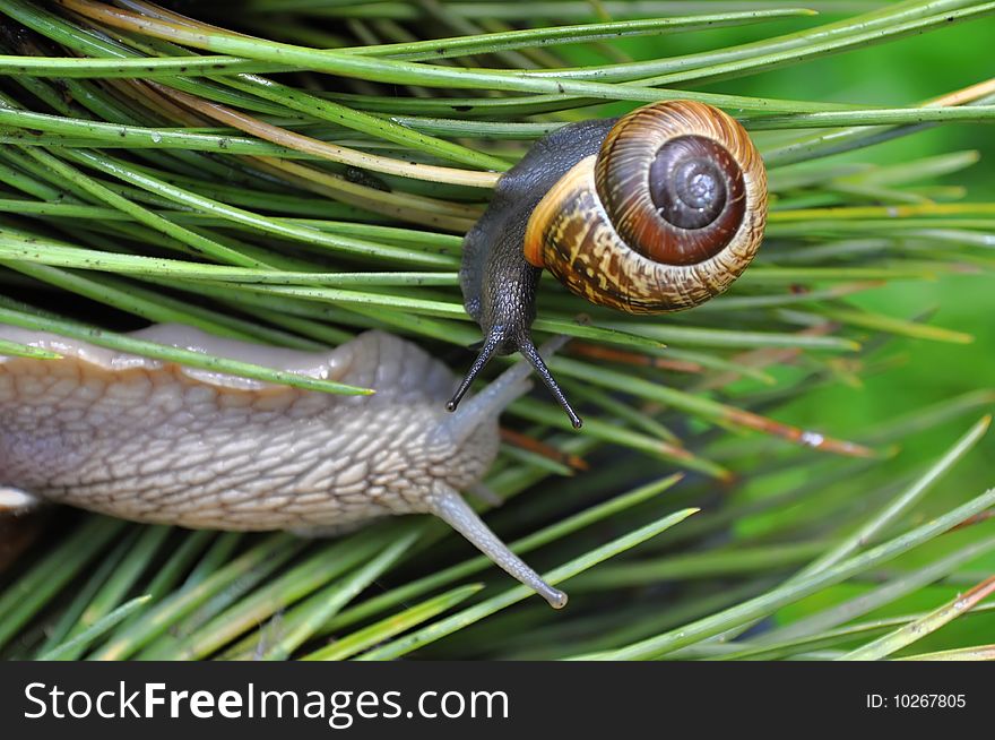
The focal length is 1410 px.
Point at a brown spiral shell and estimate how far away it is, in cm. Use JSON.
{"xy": [656, 212], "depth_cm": 12.3}
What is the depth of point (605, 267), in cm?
12.5
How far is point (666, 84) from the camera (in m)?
0.128
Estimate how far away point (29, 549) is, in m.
0.157
